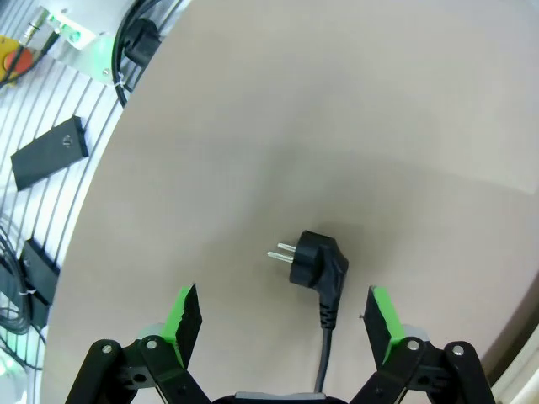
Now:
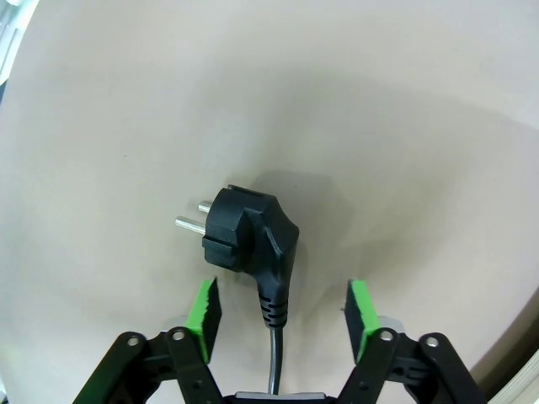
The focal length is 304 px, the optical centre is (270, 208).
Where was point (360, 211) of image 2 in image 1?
[385, 249]
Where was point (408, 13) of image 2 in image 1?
[422, 114]
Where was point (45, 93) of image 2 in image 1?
[154, 147]
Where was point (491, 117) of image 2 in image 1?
[475, 183]
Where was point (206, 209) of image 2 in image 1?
[283, 246]
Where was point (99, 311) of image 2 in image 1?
hidden
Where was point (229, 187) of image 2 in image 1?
[305, 231]
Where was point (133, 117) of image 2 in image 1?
[233, 178]
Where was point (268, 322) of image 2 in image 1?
[324, 325]
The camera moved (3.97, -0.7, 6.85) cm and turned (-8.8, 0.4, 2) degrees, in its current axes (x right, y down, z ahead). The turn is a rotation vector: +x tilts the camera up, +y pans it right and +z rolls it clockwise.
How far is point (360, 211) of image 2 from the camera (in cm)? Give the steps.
Same point in image 1: (385, 249)
Lens distortion: too large to triangulate
Depth ≈ 14.9 cm
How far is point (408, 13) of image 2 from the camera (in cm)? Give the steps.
Same point in image 1: (422, 114)
Lens distortion: too large to triangulate
Depth ≈ 11.8 cm
